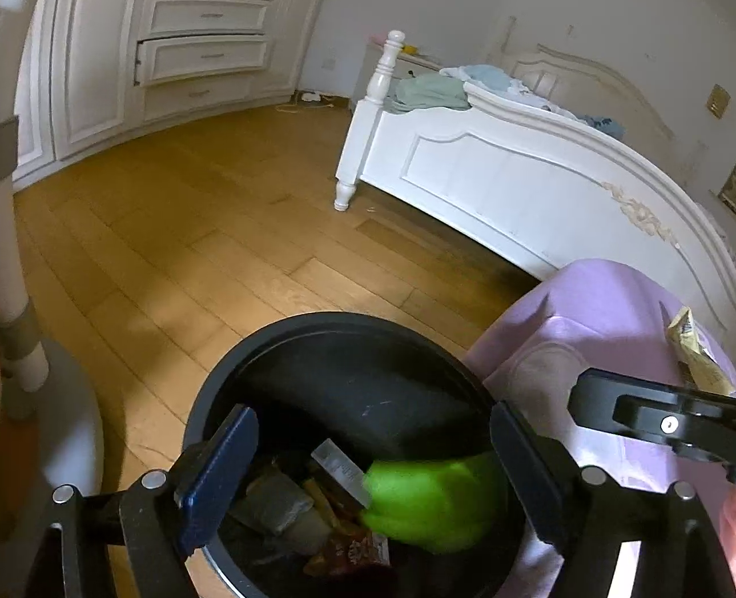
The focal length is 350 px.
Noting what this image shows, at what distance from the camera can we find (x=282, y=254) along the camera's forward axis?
103.8 centimetres

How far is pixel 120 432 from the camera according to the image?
52.7 centimetres

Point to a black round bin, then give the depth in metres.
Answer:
(325, 328), 0.301 metres

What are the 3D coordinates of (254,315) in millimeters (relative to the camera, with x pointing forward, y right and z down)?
(844, -281, 39)

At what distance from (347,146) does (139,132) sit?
1130 mm

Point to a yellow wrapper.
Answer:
[696, 357]

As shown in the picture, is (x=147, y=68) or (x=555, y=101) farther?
(x=555, y=101)

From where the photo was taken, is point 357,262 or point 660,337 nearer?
point 660,337

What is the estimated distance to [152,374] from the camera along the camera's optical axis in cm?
64.1

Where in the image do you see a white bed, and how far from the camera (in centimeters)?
(496, 173), 100.4 centimeters

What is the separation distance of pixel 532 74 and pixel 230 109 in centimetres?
229.1

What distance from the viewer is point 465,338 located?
1007 millimetres

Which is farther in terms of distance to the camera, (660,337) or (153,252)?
(153,252)

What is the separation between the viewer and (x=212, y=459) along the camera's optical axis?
0.077 metres

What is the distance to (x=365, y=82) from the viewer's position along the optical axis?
2320 millimetres

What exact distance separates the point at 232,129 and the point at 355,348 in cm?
177.0

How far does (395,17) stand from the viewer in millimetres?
2020

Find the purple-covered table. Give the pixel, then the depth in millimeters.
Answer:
(582, 333), 219 millimeters

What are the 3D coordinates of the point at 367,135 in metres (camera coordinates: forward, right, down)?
(1.092, -0.003, -0.550)

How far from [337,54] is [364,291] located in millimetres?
2157

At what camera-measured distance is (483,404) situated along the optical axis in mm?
285

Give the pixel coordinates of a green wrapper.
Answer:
(427, 500)
